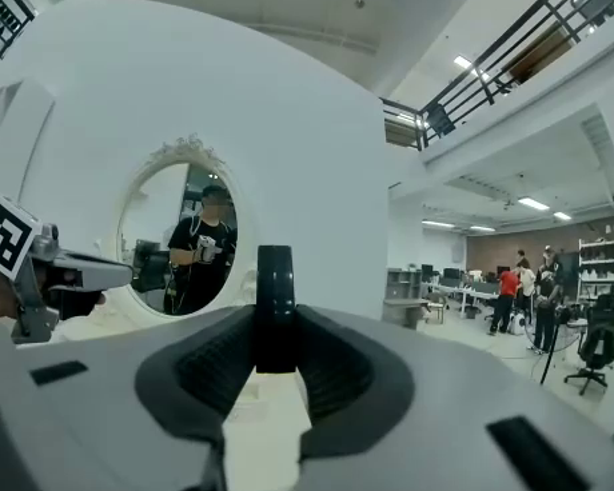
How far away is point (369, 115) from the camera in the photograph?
84.2cm

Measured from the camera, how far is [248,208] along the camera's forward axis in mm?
656

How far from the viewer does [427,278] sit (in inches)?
187.33

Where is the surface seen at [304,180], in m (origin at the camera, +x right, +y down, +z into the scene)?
(-0.004, -0.244, 0.736)

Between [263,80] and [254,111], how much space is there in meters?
0.187

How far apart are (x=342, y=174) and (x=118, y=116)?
3.259 feet

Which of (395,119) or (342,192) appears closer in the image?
(342,192)

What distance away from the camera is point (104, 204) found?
51.0cm

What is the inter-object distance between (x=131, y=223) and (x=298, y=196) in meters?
0.648

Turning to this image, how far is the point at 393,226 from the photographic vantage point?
12.481ft

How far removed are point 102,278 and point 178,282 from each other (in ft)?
1.798

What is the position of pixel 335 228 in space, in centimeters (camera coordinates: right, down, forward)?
(11.1, -6.2, 77.5)

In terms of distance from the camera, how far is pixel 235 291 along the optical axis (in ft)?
2.108

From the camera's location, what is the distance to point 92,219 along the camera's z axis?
0.496 meters

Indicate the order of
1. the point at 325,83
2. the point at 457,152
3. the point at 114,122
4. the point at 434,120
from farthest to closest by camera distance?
1. the point at 434,120
2. the point at 457,152
3. the point at 325,83
4. the point at 114,122

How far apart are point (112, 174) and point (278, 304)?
2.828ft

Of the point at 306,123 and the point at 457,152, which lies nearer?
the point at 306,123

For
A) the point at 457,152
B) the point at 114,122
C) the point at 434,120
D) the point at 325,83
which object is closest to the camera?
the point at 114,122

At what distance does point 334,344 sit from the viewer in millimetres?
85

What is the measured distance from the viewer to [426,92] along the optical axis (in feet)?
11.731

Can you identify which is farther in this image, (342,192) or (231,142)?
(342,192)

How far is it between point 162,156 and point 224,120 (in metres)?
0.279

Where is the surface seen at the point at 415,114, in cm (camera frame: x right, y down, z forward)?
(197.5, -217.4, 288.4)
